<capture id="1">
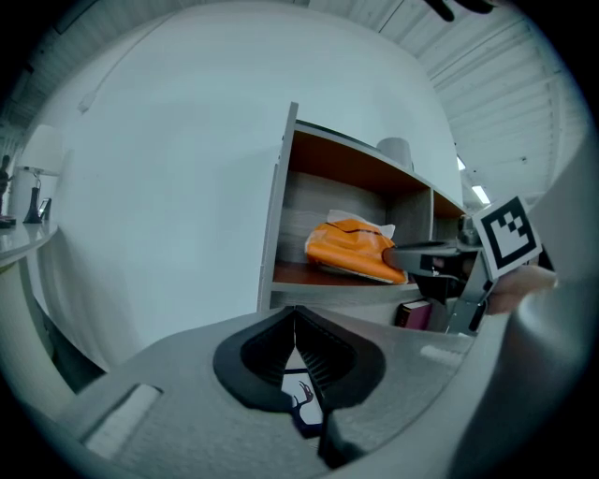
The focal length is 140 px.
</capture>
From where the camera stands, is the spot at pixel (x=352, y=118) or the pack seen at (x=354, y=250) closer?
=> The pack seen at (x=354, y=250).
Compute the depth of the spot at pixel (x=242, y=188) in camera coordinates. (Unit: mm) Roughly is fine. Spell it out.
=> Two hundred seventy-two millimetres.
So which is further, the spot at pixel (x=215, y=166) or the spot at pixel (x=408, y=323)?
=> The spot at pixel (x=408, y=323).
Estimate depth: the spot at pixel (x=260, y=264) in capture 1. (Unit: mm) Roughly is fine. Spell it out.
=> Two hundred eighty-eight millimetres.
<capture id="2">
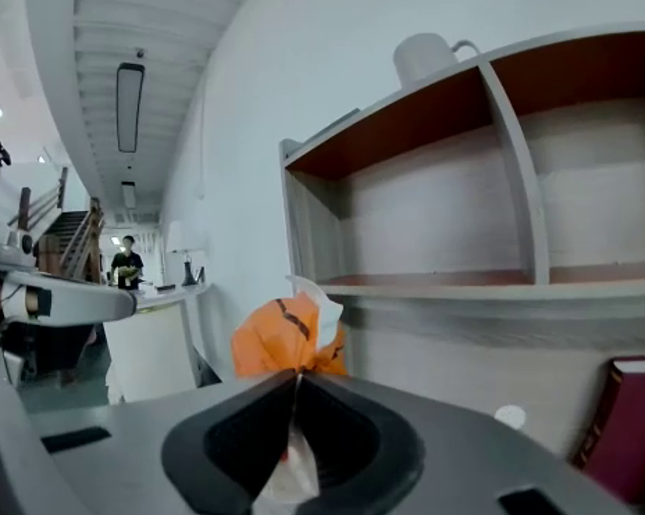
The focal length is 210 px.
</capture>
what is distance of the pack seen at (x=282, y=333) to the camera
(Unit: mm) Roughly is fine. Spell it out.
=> One hundred nineteen millimetres.
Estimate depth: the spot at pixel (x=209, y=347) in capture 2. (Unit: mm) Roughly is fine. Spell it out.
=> One thousand three hundred ten millimetres.
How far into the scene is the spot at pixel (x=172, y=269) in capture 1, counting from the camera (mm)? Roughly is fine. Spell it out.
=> Two hundred forty-six millimetres.
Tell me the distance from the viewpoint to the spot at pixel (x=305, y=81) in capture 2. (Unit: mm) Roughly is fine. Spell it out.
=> Four hundred seventy-three millimetres.
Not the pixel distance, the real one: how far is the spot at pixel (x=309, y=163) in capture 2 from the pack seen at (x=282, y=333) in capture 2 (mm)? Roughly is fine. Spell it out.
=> Three hundred two millimetres.
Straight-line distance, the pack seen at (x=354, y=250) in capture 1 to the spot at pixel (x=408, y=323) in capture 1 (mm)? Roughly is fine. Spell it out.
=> Four hundred fourteen millimetres.
